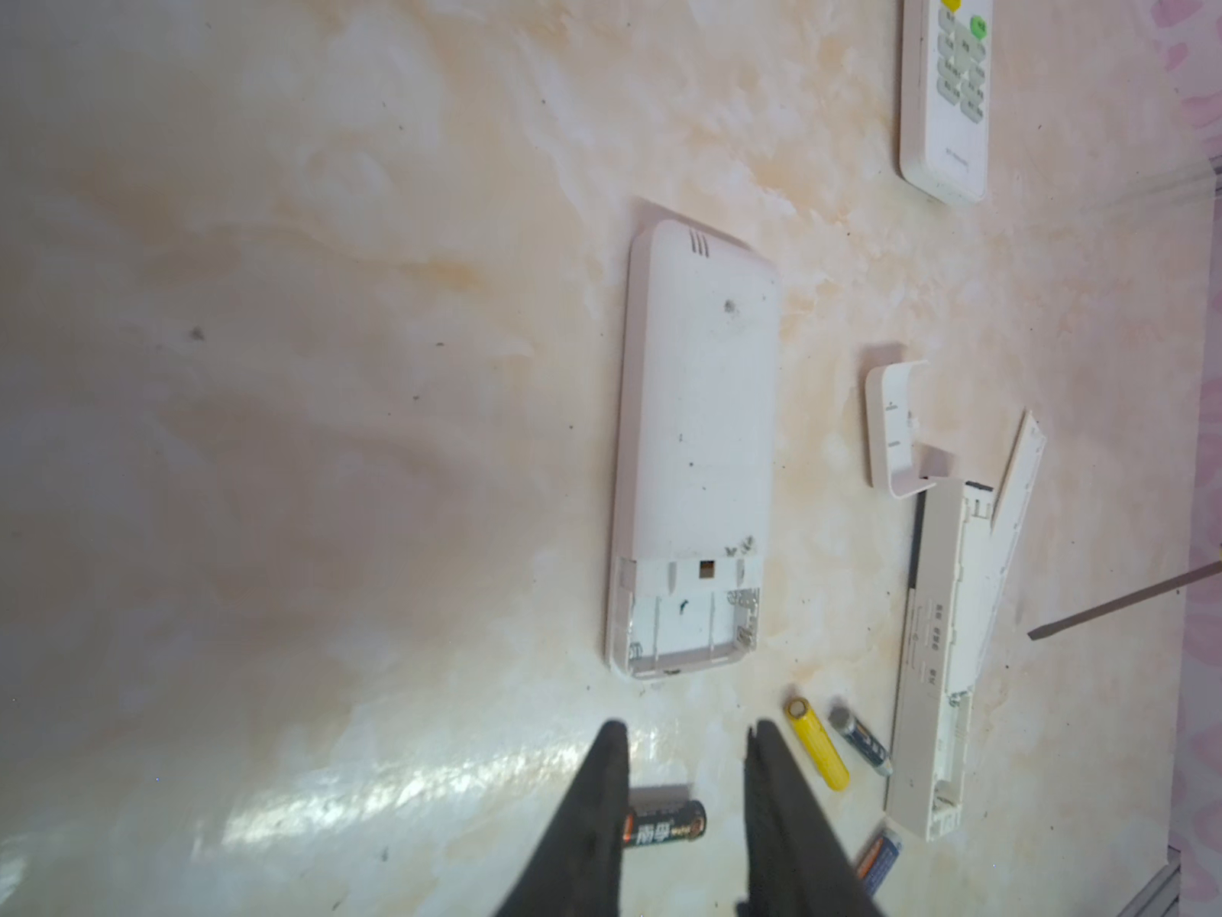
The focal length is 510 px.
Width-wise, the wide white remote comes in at 52 mm.
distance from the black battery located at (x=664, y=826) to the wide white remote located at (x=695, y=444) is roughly 112 mm
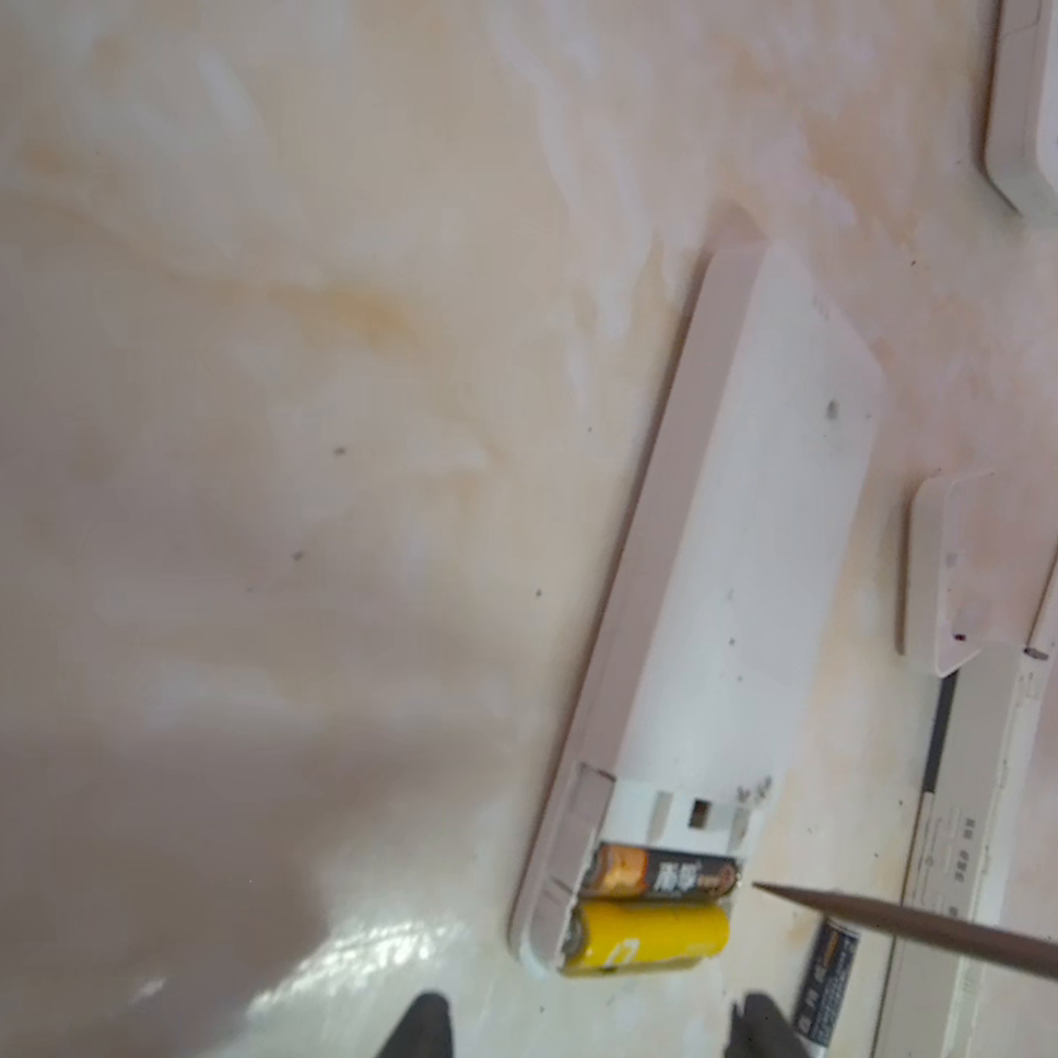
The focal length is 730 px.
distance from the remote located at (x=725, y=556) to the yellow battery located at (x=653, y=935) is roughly 66 mm
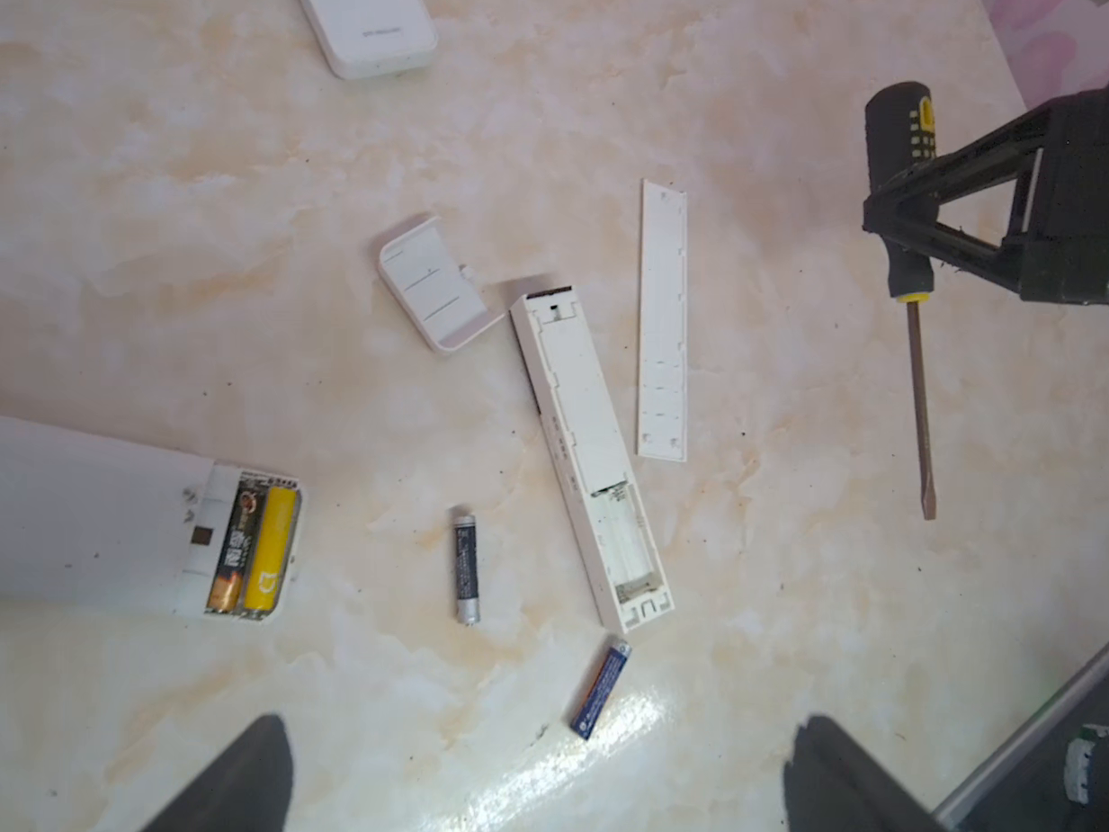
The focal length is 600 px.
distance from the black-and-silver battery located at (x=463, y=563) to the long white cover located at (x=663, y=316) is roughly 166 mm
